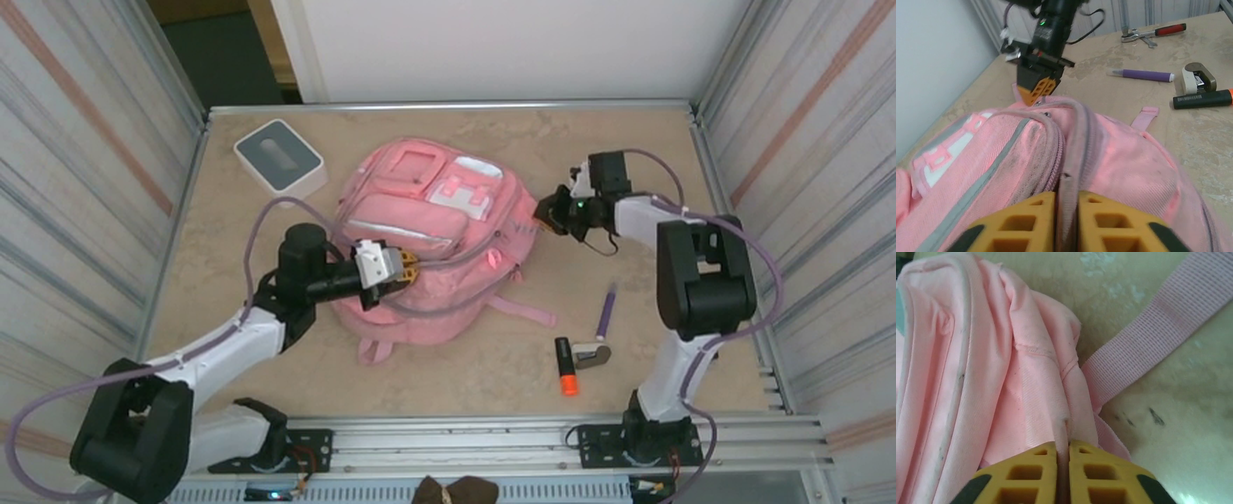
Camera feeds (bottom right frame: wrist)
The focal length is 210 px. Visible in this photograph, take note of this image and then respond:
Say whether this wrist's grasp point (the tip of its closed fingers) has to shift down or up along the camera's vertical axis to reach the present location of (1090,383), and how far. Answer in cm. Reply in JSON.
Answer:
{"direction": "up", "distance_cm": 3.0}

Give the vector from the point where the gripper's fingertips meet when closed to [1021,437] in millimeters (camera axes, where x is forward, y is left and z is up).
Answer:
(24, 24, -1)

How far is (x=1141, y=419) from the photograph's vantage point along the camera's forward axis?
11.7 centimetres

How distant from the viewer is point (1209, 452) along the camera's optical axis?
0.095 m

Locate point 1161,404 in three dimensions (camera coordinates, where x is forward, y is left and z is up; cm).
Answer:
(10.8, -5.1, -1.5)

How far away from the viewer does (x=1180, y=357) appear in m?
0.097

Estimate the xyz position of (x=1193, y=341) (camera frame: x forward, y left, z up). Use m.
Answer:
(0.093, -0.059, 0.016)

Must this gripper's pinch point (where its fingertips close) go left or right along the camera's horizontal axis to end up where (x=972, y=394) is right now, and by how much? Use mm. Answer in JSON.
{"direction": "left", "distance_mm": 50}

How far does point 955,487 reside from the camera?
11.4 centimetres

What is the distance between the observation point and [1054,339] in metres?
0.110

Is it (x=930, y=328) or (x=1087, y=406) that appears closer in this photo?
(x=1087, y=406)

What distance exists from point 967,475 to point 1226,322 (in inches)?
5.78

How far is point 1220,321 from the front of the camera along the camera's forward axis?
0.278ft

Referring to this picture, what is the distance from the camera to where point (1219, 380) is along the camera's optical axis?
0.088m

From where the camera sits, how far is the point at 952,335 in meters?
0.122

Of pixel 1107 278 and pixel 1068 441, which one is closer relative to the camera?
pixel 1068 441

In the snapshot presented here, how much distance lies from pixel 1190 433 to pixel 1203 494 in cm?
3.0

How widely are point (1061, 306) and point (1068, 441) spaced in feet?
0.241

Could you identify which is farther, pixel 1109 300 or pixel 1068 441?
pixel 1109 300

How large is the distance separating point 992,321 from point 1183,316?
97 mm

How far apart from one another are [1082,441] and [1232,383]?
67mm

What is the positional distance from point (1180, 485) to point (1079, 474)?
7.5cm

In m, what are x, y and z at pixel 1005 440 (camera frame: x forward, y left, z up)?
(0.121, 0.034, -0.037)

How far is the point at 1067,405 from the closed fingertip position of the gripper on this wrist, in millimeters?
21

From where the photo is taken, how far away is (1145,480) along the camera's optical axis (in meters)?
0.061
